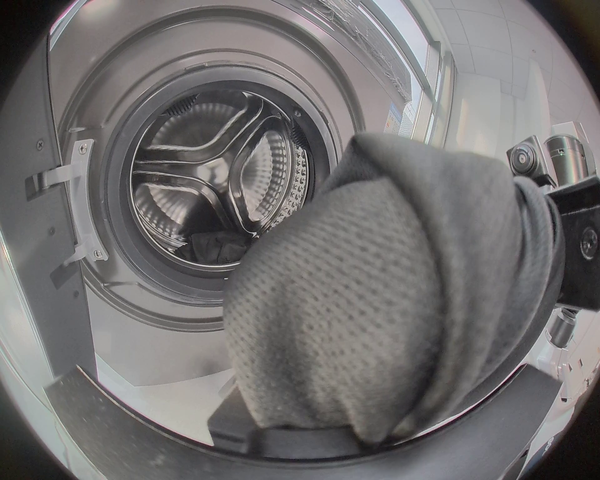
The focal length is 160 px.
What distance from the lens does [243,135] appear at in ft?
1.265

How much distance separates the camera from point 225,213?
0.464 m

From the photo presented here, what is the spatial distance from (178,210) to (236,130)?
0.888 feet

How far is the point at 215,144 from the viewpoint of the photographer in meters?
0.353

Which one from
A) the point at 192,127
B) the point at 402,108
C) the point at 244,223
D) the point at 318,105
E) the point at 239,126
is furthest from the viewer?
the point at 244,223

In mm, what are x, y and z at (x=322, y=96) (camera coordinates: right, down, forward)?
(32, -196, 175)

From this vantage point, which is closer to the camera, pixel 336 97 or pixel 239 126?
pixel 336 97

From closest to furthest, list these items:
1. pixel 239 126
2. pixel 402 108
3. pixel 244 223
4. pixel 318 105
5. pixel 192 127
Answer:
pixel 318 105, pixel 402 108, pixel 192 127, pixel 239 126, pixel 244 223

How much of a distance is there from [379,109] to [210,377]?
73.0 cm

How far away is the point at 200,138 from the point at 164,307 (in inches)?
15.36

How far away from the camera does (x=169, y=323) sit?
0.647 ft

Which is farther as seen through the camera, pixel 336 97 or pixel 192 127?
pixel 192 127

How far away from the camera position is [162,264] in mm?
189

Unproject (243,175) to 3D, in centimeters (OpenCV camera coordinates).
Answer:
(-16.4, -18.8, 44.1)

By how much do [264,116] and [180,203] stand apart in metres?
0.348

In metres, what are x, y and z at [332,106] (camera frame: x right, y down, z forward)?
(0.048, -0.192, 0.190)

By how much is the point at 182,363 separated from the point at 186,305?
18.9 cm

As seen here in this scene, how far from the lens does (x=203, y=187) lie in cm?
39.2

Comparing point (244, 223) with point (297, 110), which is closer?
point (297, 110)

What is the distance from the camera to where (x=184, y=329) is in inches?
8.51

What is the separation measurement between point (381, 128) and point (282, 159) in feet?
1.101

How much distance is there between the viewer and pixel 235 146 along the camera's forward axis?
1.263 feet

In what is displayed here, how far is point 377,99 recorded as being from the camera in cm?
21.1
